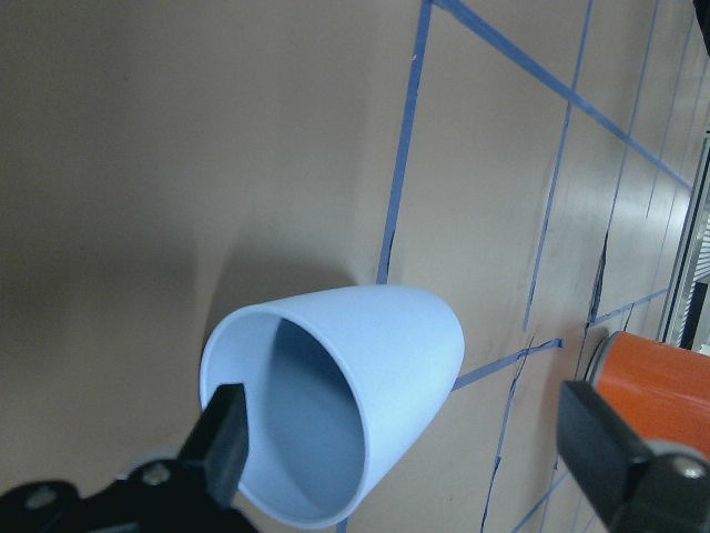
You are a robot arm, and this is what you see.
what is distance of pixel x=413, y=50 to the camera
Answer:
27.5 cm
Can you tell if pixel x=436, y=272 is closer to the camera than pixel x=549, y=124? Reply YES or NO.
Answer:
YES
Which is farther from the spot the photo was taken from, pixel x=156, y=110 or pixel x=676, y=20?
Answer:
pixel x=676, y=20
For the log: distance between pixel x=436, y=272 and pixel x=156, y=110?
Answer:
21.2 cm
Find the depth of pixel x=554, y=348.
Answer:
56.7 cm
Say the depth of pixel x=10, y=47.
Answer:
13.3 cm
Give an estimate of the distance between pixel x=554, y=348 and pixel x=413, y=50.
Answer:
40.2 cm
